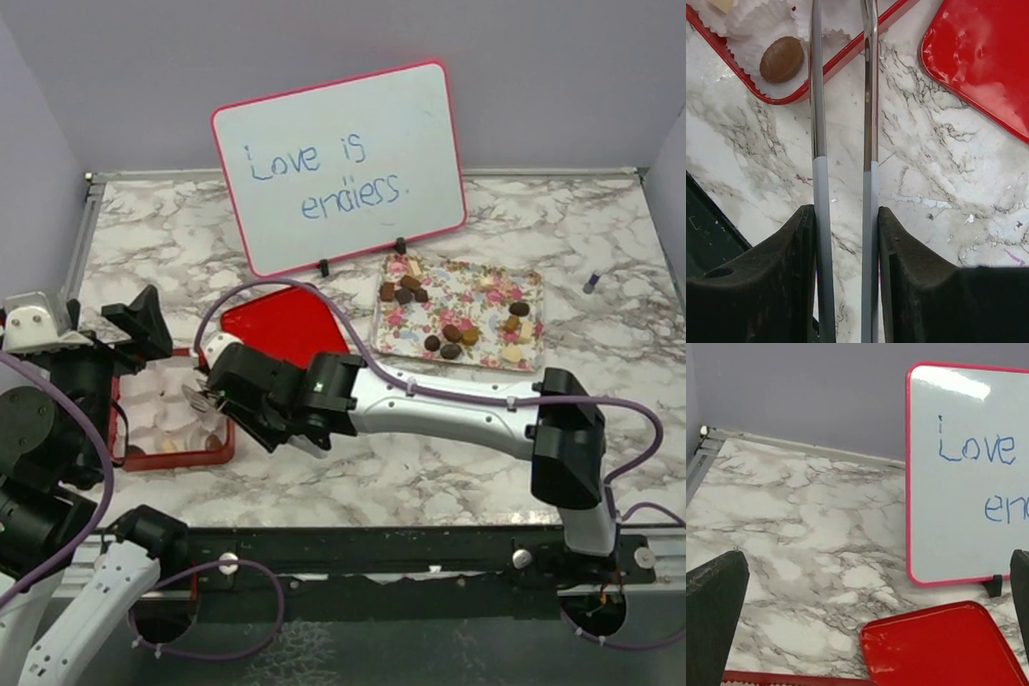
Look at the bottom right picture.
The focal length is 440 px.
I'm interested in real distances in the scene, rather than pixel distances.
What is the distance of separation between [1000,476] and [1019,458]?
4.1cm

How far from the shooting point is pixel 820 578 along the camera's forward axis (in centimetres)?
60.6

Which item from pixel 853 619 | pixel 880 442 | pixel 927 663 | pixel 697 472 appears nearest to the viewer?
pixel 927 663

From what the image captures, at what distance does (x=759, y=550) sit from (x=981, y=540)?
307 mm

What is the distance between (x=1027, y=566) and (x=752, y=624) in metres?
0.467

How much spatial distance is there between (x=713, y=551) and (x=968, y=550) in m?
0.346

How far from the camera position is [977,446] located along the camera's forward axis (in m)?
0.598

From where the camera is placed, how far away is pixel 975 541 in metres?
0.609

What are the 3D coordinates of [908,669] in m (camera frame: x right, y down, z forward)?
(0.061, 0.183, 0.525)

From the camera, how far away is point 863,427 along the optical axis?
0.784m

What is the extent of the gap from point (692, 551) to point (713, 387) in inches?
12.14

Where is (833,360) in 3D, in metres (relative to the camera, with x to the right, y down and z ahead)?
(-0.038, -0.245, 0.707)

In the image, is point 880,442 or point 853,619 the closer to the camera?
point 853,619

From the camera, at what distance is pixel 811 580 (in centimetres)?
60.2

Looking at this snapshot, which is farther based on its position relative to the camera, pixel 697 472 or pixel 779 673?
pixel 697 472

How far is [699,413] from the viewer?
80.1cm

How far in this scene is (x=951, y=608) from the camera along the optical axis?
1.947 feet

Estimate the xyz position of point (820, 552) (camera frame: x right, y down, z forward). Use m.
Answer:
(-0.050, 0.053, 0.637)

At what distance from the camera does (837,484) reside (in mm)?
746

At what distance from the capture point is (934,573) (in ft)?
1.965

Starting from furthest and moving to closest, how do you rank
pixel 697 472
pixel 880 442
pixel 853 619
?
1. pixel 880 442
2. pixel 697 472
3. pixel 853 619

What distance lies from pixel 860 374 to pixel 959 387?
0.645 ft

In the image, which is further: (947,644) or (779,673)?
(947,644)
